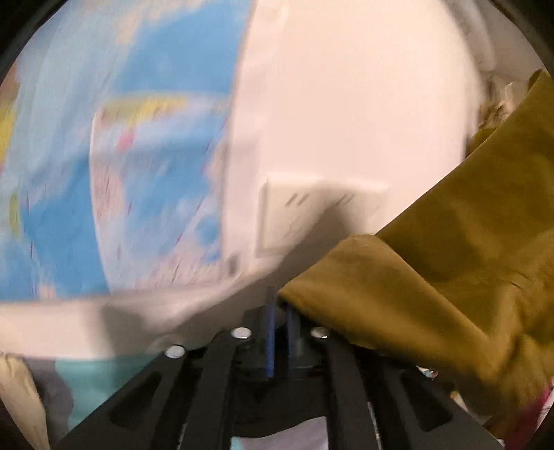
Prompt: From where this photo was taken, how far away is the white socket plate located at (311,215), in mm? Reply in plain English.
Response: The white socket plate located at (311,215) appears at a camera distance of 270 millimetres.

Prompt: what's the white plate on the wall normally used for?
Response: it looks like a wall socket, which is normally used for plugging in electrical devices.

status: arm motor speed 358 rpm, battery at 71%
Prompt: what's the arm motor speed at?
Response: the arm motor speed is 358 rpm.

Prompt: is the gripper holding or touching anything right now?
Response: i can't clearly make out a gripper here, so i can't tell if it's holding or touching anything.

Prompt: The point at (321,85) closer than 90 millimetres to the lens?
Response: nope

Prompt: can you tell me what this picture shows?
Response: it's a blurry indoor view of a pale wall with a white plate and a blue patterned sheet on it, with brownish fabric on the right and dark straps with shiny round studs below.

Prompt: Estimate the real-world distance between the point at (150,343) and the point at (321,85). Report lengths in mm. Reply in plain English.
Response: The estimated distance from the point at (321,85) to the point at (150,343) is 382 millimetres.

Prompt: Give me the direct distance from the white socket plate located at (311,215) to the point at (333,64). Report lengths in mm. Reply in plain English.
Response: Going straight from the white socket plate located at (311,215) to the point at (333,64) covers 203 millimetres.

